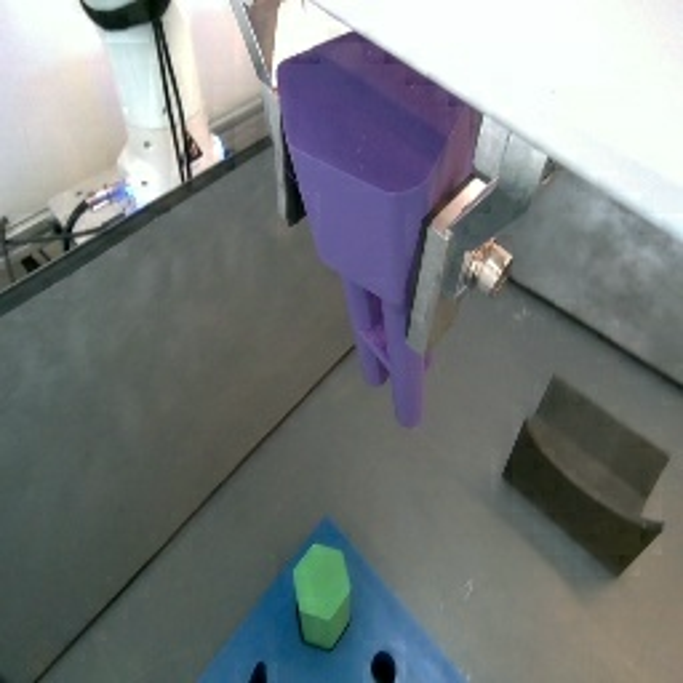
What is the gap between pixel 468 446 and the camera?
46.4cm

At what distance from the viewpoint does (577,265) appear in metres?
0.557

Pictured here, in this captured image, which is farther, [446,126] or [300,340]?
[300,340]

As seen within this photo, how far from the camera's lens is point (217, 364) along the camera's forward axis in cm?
44.1

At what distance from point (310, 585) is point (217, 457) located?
0.605ft

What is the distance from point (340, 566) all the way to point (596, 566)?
0.266 metres

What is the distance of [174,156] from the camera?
1.869 ft

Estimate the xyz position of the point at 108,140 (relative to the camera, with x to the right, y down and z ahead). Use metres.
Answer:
(-0.417, -0.284, 0.767)

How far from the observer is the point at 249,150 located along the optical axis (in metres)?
0.486

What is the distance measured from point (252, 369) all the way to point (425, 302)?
0.350 m

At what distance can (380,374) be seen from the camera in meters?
0.217

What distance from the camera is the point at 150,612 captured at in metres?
0.376

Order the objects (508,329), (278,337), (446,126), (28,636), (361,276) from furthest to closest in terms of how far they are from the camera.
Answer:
(508,329)
(278,337)
(28,636)
(361,276)
(446,126)

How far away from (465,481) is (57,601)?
15.38 inches

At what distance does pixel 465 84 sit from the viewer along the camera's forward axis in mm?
74

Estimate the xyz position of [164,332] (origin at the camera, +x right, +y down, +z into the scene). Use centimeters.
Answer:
(-16.8, -0.9, 41.4)

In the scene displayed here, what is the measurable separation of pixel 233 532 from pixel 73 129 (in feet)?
2.065

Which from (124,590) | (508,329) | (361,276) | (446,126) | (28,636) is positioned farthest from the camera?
(508,329)

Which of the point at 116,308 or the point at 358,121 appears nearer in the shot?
the point at 358,121

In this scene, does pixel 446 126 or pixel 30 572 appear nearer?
pixel 446 126

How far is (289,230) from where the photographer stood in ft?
1.623

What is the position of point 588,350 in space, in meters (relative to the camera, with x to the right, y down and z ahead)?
(0.330, 0.006, 0.536)

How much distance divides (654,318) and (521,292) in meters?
0.157
